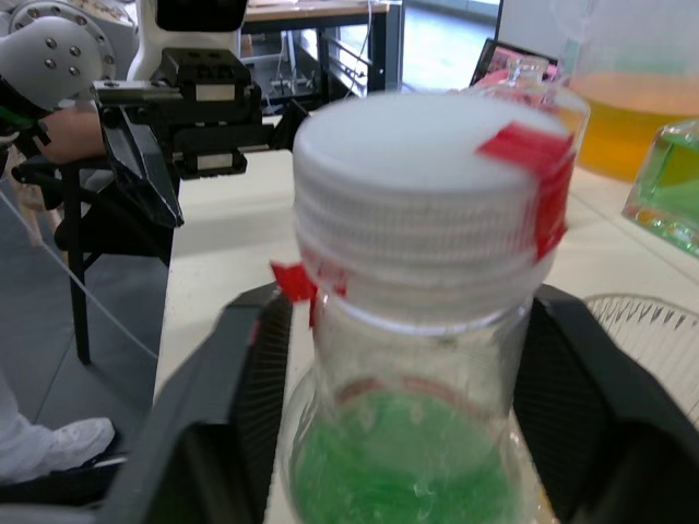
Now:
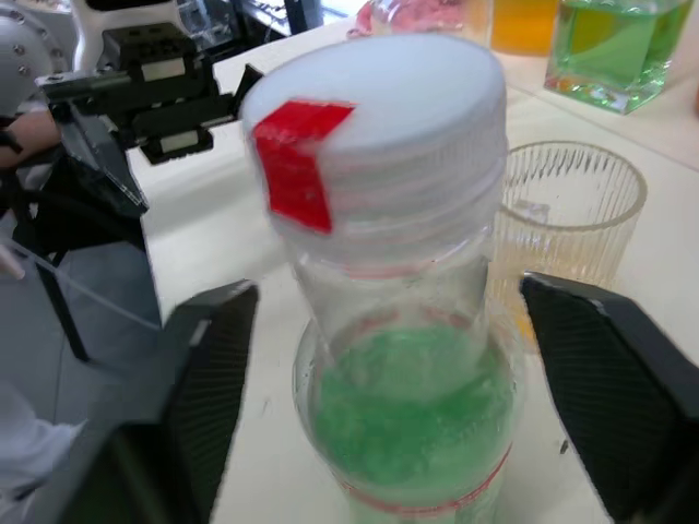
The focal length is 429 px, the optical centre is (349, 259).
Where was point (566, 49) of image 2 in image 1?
[654, 181]
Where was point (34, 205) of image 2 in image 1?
[86, 205]
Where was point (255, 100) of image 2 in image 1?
moved
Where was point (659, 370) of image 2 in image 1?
on the gripper
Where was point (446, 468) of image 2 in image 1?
out of view
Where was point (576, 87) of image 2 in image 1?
[657, 223]
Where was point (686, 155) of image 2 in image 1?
out of view
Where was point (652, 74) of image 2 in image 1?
out of view
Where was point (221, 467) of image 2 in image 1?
on the gripper
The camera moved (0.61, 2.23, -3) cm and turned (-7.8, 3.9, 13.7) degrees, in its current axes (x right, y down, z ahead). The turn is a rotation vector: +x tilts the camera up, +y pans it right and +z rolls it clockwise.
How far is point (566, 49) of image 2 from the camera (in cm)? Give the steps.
Match in image 1: (654, 181)
Lens distortion: small
With the camera's turn undone = (654, 181) rotated by (7.8, -3.9, -13.7) degrees = (591, 56)
Shift in x = 591 - 566 = 25 px
Pixels from centre = 591 - 349 = 242 px
Depth = (focal length * move right - pixels from centre * move ahead) / shift = (429 * 0.61 - 242 * (-3)) / 25 = (261.69 - (-726)) / 25 = 987.69 / 25 = 39.5 cm
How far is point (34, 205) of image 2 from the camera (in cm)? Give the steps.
Match in image 1: (86, 205)
Lens distortion: small
With the camera's turn undone = (86, 205) rotated by (7.8, -3.9, -13.7) degrees = (26, 213)
Shift in x = 26 - 34 = -8 px, too small to triangulate
Estimated depth ~ 92.5 cm
